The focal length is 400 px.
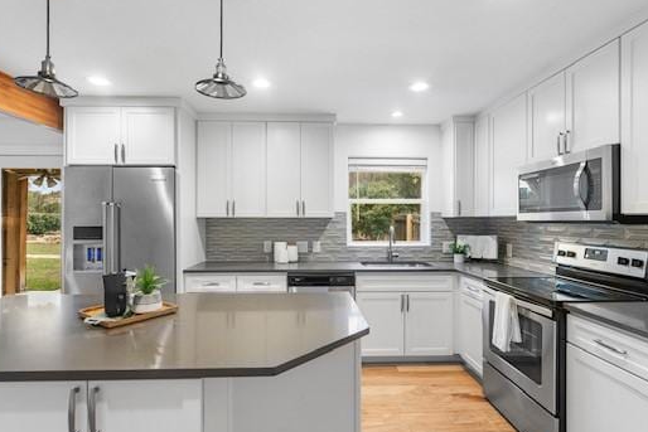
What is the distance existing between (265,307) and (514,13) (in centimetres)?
195

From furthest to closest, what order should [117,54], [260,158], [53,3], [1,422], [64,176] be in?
[260,158] > [64,176] > [117,54] > [53,3] > [1,422]

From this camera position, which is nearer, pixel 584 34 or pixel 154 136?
pixel 584 34

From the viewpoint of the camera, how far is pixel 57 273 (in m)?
4.28

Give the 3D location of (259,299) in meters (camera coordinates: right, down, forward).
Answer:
(-0.36, 0.46, 2.21)

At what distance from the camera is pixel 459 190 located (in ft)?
13.1

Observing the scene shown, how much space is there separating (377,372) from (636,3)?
3.10 metres

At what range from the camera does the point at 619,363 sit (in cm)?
178

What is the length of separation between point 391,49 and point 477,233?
2605 millimetres

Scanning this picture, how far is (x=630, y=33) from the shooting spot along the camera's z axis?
203cm

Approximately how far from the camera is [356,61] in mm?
2643

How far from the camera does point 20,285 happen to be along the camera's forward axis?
4.31 metres

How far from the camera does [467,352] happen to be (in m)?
3.48

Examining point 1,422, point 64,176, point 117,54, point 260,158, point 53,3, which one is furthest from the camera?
point 260,158

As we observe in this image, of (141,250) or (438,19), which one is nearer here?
(438,19)

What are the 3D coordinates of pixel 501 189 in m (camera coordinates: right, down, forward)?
(1.52, -0.23, 3.42)

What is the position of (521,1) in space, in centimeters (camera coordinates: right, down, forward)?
(94, -102, 189)

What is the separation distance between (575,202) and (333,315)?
162cm

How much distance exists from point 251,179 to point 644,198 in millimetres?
3074

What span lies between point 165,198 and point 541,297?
2.88m

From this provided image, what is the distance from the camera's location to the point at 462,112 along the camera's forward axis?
3898 mm

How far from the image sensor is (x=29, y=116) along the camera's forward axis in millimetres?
3190

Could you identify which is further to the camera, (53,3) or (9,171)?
(9,171)
